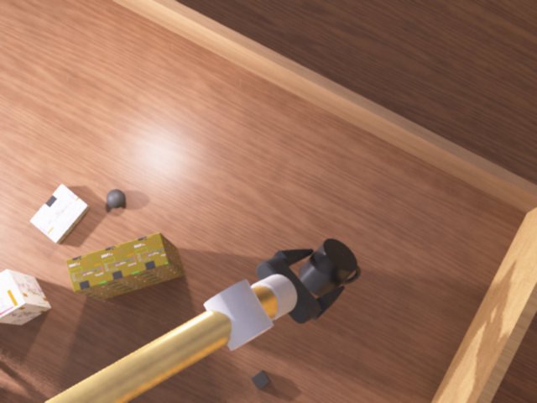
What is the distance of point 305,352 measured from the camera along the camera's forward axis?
2205 millimetres

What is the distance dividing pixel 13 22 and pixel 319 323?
0.905m

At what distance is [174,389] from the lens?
2.202 meters

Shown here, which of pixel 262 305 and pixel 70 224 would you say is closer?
pixel 262 305

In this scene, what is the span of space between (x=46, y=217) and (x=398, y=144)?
0.732 meters

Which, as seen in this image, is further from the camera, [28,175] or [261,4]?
[261,4]

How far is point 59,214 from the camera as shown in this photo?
7.292ft

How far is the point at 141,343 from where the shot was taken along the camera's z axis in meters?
2.216

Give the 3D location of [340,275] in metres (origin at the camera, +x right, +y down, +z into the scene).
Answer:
(0.128, 0.133, 1.957)

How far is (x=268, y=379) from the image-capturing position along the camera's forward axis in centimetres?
217.2

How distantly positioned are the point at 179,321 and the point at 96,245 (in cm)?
23.3

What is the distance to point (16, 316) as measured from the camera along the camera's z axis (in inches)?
82.59

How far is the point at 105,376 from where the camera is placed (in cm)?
166.0

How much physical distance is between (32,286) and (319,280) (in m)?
0.593

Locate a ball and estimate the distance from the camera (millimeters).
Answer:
(116, 198), 2219 millimeters

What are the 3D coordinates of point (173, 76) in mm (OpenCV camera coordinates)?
(-200, -261, 2292)

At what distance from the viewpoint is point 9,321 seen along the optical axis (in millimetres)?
2118

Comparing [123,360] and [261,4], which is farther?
[261,4]
